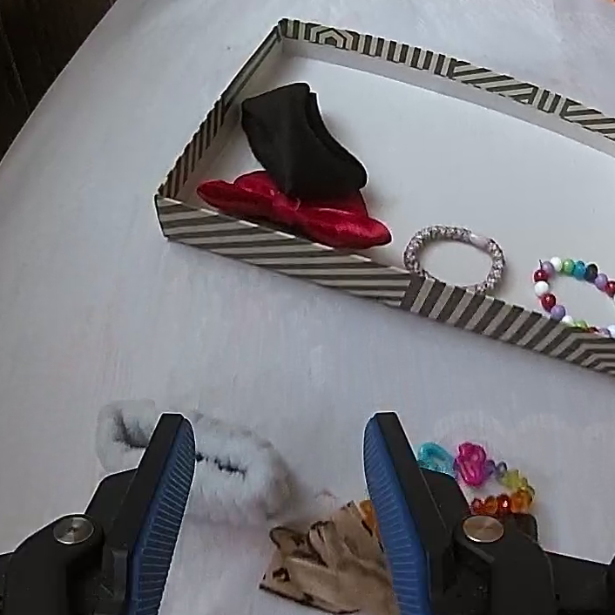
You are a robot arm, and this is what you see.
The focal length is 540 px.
Query: The red bow: which way does the white fluffy scrunchie have to move to get there, right or left?
Result: Right
Query: Which way must the striped box at (200, 226) move to reach the red bow, left or right?
Result: Right
Query: is the white fluffy scrunchie down or up from the black cloth at (292, 144) in the photo? one word answer
Result: Down
